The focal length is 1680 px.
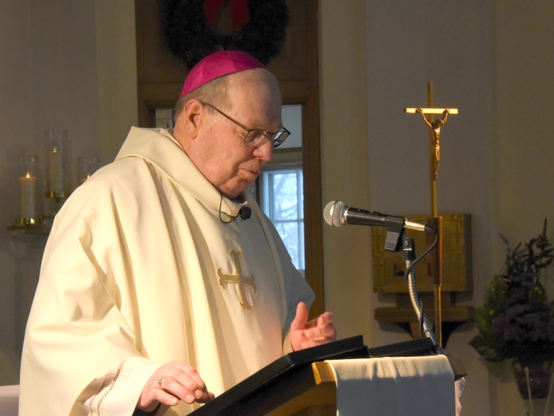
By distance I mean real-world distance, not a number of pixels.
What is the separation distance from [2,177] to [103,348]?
24.2 ft

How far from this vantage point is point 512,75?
1175 cm

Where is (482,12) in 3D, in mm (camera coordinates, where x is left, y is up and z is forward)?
(-1408, 1341, 11590)

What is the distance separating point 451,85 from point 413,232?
1.10 metres

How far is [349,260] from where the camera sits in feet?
39.9

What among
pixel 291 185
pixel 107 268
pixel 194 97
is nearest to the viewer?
pixel 107 268

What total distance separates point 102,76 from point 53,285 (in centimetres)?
797

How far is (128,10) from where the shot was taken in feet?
41.0

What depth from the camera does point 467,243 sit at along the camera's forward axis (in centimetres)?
1124

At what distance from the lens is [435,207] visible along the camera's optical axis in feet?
32.2

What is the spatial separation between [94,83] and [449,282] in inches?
122

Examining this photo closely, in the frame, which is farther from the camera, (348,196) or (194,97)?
(348,196)

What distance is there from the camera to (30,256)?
39.2ft

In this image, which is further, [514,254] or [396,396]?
[514,254]

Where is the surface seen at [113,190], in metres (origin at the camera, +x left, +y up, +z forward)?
(0.50, 0.05, 5.14)

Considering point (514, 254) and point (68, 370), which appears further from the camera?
point (514, 254)

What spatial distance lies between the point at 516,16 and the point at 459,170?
3.88 feet

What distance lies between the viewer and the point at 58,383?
4.33 metres

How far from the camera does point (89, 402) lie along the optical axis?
4183 mm

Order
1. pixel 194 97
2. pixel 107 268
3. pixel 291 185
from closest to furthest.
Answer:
1. pixel 107 268
2. pixel 194 97
3. pixel 291 185

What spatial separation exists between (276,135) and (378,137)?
6053 mm

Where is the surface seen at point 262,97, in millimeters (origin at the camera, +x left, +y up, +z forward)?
(48, 364, 5550)

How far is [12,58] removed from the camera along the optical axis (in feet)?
39.6
